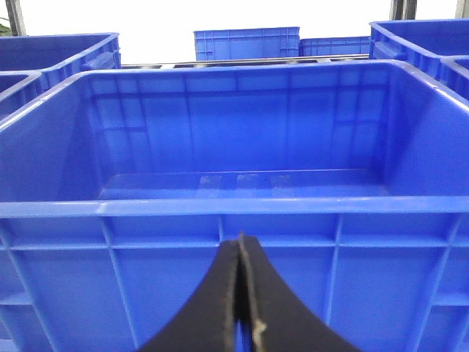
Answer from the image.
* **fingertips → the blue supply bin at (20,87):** 0.44 m
